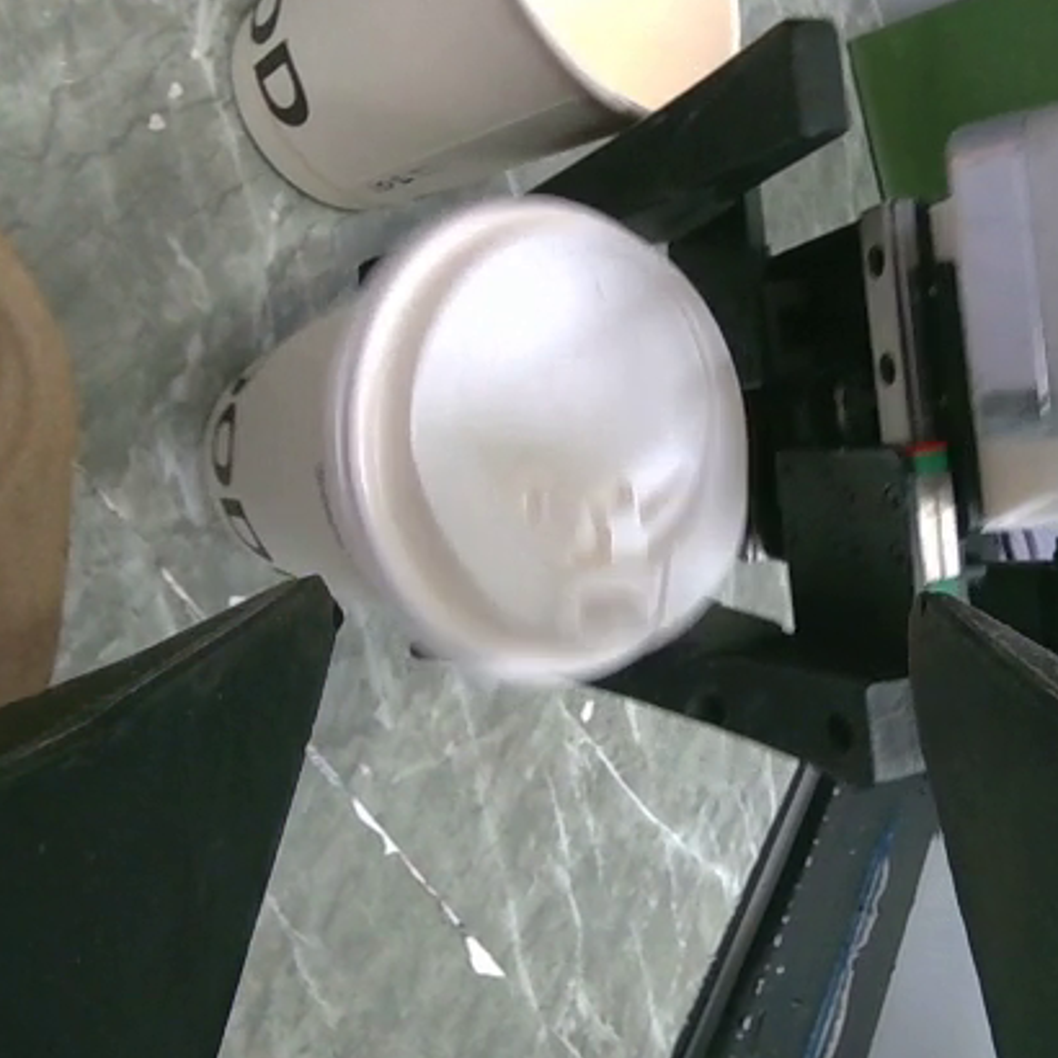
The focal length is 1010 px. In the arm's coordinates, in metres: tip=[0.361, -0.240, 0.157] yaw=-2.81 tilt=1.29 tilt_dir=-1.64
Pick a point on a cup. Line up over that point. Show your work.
Cup: pixel (478, 19)
Going straight down, the gripper lands at: (139, 634)
Error right in the image ≈ 0.004 m
Error up in the image ≈ 0.120 m
Image right, in the arm's axes = (cos(yaw), sin(yaw)) = (cos(-2.81), sin(-2.81)) = (-0.946, -0.326)
Image up, in the arm's axes = (-sin(yaw), cos(yaw)) = (0.326, -0.946)
Move = error right · image right + error up · image up = 0.004 · (-0.946, -0.326) + 0.120 · (0.326, -0.946) = (0.035, -0.115) m
Target = tip + move = (0.361, -0.240) + (0.035, -0.115) = (0.396, -0.355) m
Length of the move = √(0.035² + (-0.115)²) = 0.120 m
Lined up to begin with (within 0.02 m)? 0.120 ≥ 0.02, so no
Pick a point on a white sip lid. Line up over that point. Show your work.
White sip lid: pixel (540, 445)
Going straight down, the gripper lands at: (139, 634)
Error right in the image ≈ 0.008 m
Error up in the image ≈ 0.030 m
Image right, in the arm's axes = (cos(yaw), sin(yaw)) = (cos(-2.81), sin(-2.81)) = (-0.946, -0.326)
Image up, in the arm's axes = (-sin(yaw), cos(yaw)) = (0.326, -0.946)
Move = error right · image right + error up · image up = 0.008 · (-0.946, -0.326) + 0.030 · (0.326, -0.946) = (0.002, -0.031) m
Target = tip + move = (0.361, -0.240) + (0.002, -0.031) = (0.363, -0.271) m
Length of the move = √(0.002² + (-0.031)²) = 0.031 m
Lined up to begin with (within 0.02 m)? 0.031 ≥ 0.02, so no
